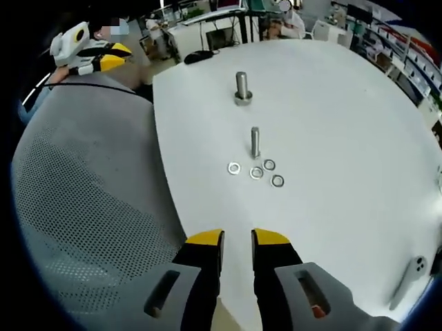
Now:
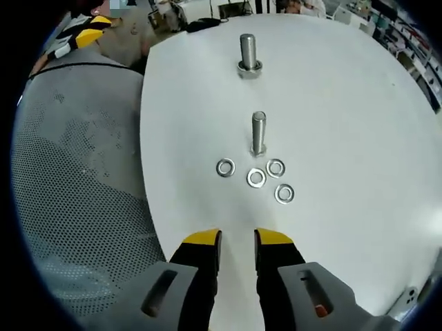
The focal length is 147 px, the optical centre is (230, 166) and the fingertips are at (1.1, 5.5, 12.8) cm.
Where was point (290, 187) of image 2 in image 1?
[281, 177]
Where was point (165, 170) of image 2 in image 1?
[185, 174]
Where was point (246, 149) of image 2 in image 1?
[247, 154]
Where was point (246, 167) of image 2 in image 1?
[248, 167]
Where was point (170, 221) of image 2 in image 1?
[192, 210]
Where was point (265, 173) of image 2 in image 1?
[262, 169]
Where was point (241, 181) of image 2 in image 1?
[245, 176]
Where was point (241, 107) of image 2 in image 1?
[239, 125]
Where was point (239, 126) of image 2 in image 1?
[240, 139]
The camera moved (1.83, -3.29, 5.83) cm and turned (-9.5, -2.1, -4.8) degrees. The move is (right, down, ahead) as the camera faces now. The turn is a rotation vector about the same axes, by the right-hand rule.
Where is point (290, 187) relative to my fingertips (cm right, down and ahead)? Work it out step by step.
Same point in image 1: (281, 177)
Lens distortion: small
Corrected for the turn = (281, 177) rotated by (9.5, 2.1, 4.8) degrees = (287, 157)
Shift in y = 157 − 187 = -30 px
Pixels from centre = 157 − 166 = -9 px
Depth = (focal length × move down − pixels from centre × move ahead) / shift = (147 × (-3.29) − (-9) × 5.83) / (-30) = (-483.63 − (-52.47)) / (-30) = -431.16 / (-30) = 14.4 cm
Right of the camera ≈ 6.4 cm
Down from the camera ≈ 2.3 cm
From the fingertips = (right, down, depth) − fingertips = (6.4, 2.3, 14.4) − (1.1, 5.5, 12.8) = (5.3, -3.2, 1.6) cm
Between the fingers? no
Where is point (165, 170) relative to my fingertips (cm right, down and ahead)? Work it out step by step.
Same point in image 1: (185, 174)
Lens distortion: too large to triangulate
Estimated depth ≈ 16.4 cm
Right of the camera ≈ -7.7 cm
Down from the camera ≈ 0.5 cm
From the fingertips = (right, down, depth) − fingertips = (-7.7, 0.5, 16.4) − (1.1, 5.5, 12.8) = (-8.8, -5.0, 3.6) cm
Between the fingers? no
